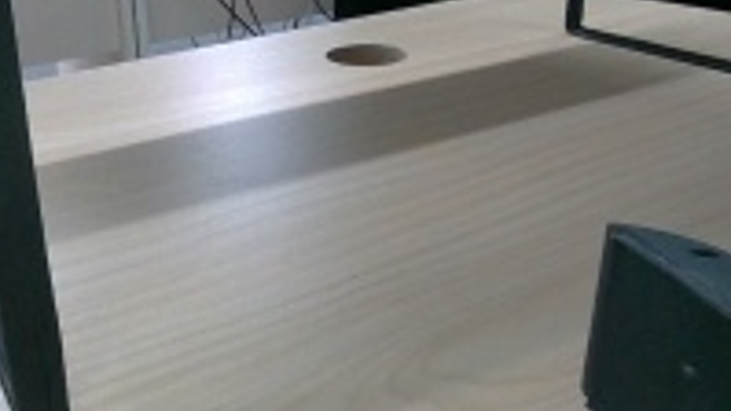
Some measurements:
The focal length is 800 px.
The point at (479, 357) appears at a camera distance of 27.8 centimetres.
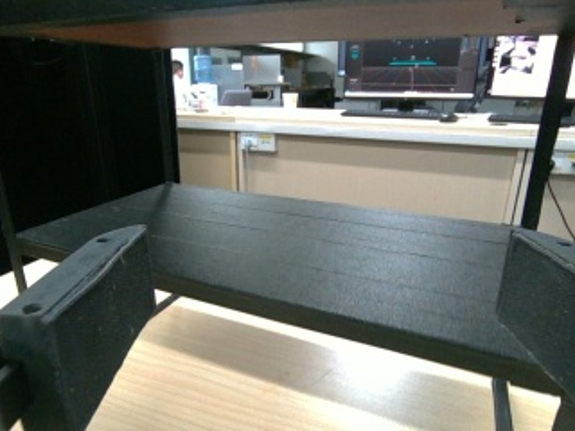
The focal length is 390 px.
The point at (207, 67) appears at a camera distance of 466.2 centimetres.
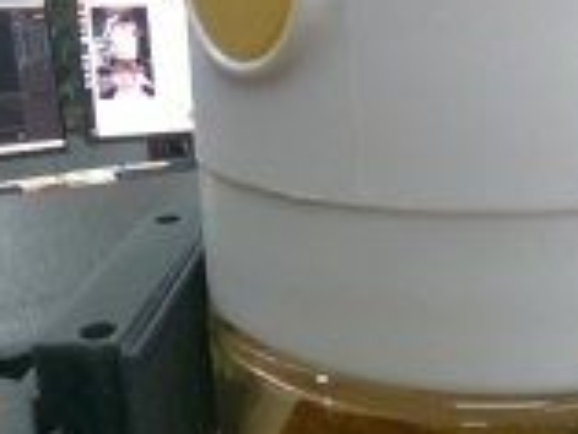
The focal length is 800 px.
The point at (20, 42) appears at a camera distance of 169.8 centimetres.
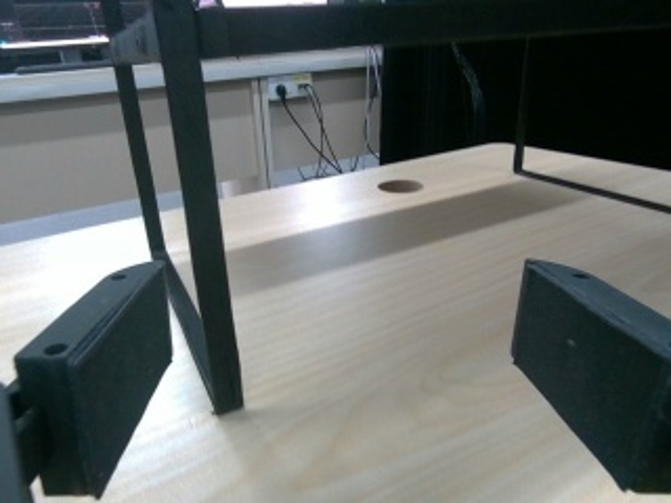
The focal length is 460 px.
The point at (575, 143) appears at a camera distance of 105.6 centimetres.
